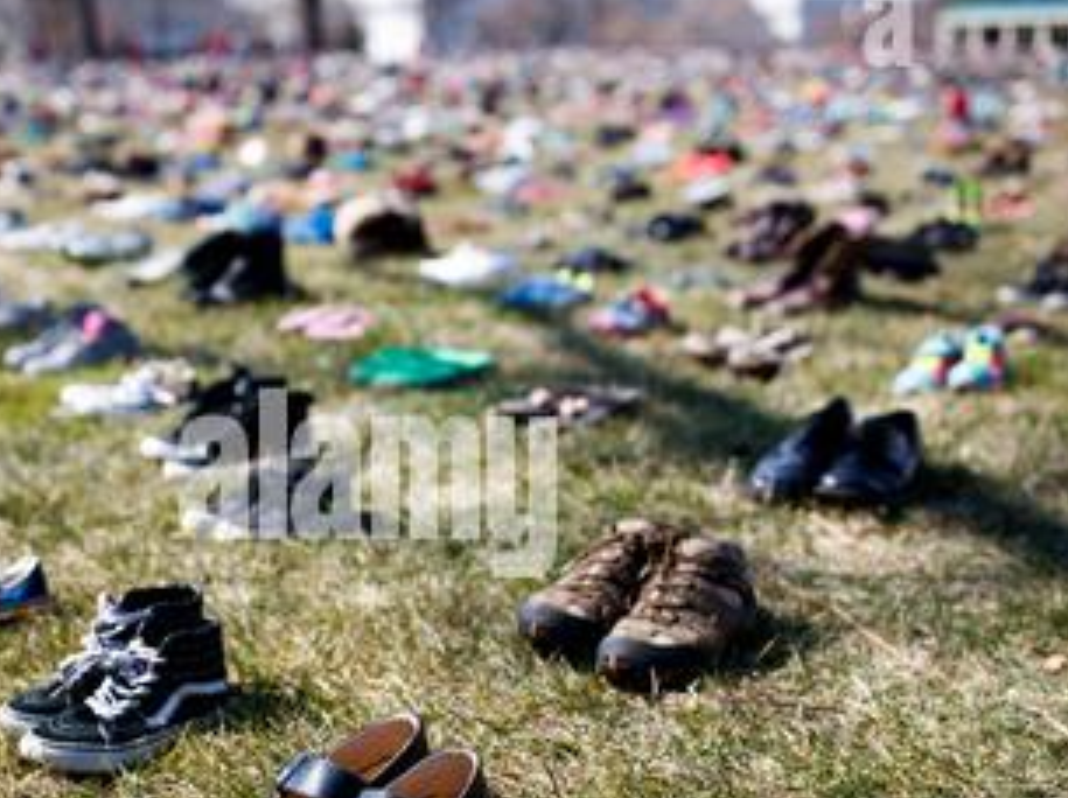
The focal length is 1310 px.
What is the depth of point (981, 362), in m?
5.633
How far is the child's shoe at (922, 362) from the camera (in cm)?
572.3
